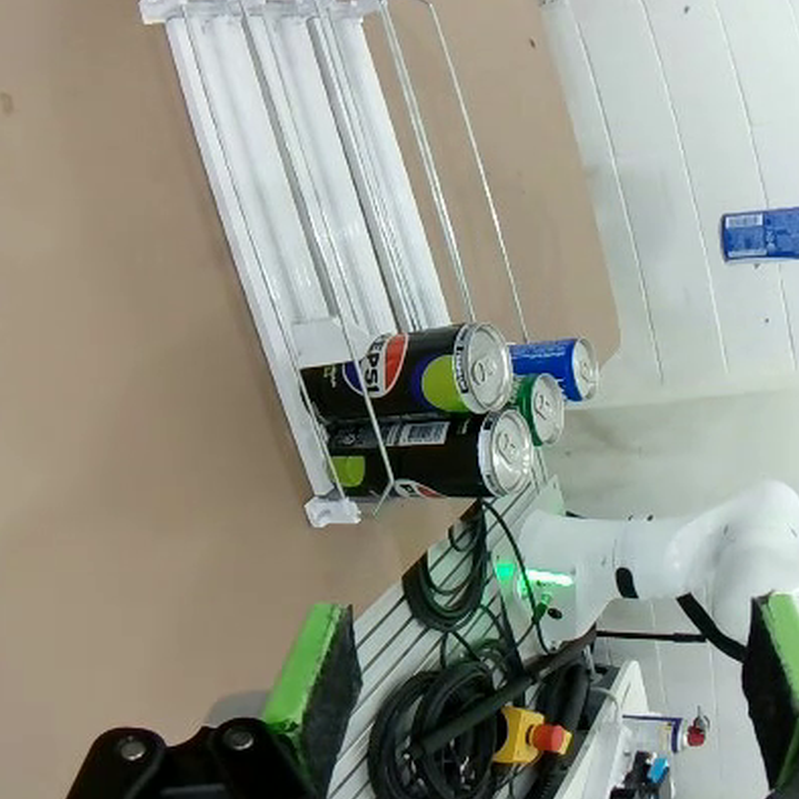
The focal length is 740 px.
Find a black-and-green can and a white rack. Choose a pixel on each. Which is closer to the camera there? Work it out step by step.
Black-and-green can: pixel (451, 368), depth ≈ 41.9 cm
White rack: pixel (303, 155), depth ≈ 51.8 cm
Compare the depths: 41.9 < 51.8
Closer: black-and-green can
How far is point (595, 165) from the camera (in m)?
1.97
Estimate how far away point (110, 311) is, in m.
0.39
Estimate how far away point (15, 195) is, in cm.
33.5
